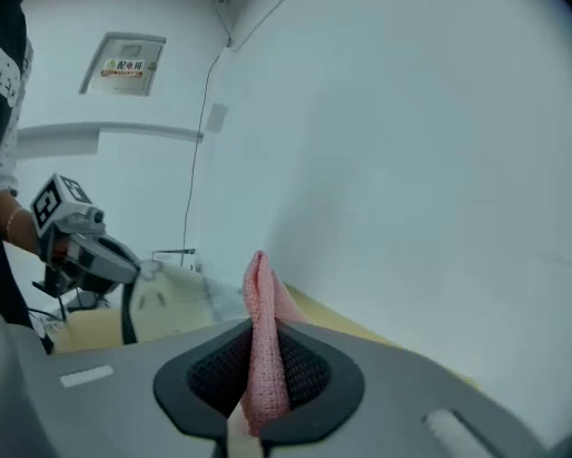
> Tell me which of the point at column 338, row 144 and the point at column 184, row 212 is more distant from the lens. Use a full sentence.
Comparing the point at column 184, row 212 and the point at column 338, row 144, the more distant object is the point at column 184, row 212.
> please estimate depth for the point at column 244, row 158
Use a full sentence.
The camera sees the point at column 244, row 158 at a depth of 72.9 centimeters.
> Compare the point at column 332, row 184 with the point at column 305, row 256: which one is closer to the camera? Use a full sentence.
For the point at column 332, row 184 versus the point at column 305, row 256, closer to the camera is the point at column 332, row 184.
